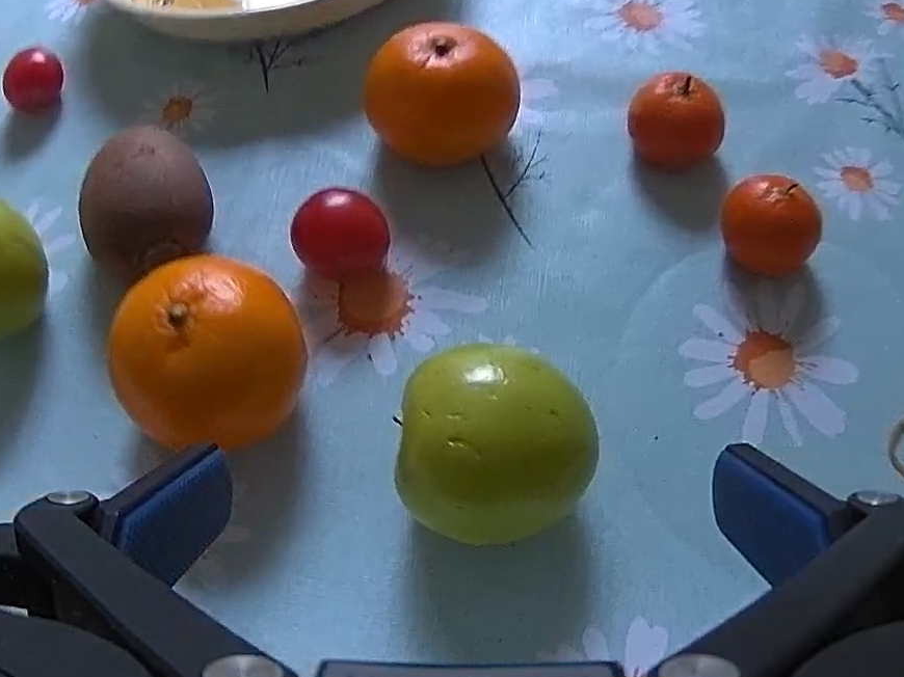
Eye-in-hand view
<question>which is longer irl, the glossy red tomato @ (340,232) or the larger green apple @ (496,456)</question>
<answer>the larger green apple</answer>
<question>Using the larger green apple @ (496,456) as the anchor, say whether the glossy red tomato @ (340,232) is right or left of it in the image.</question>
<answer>left</answer>
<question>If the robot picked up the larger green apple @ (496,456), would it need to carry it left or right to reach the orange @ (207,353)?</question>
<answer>left</answer>
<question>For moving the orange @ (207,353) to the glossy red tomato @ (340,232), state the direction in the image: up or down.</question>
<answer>up</answer>
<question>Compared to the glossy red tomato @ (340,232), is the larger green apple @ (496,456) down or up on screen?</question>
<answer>down</answer>
